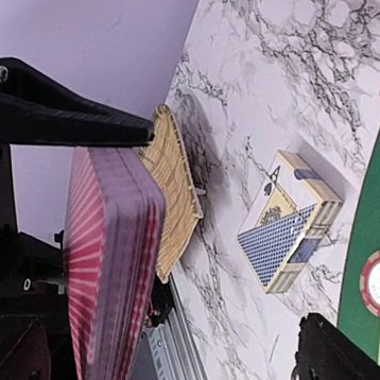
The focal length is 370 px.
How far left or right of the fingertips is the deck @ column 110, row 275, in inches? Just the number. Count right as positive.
-0.5

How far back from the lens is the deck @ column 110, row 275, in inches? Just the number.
2.8

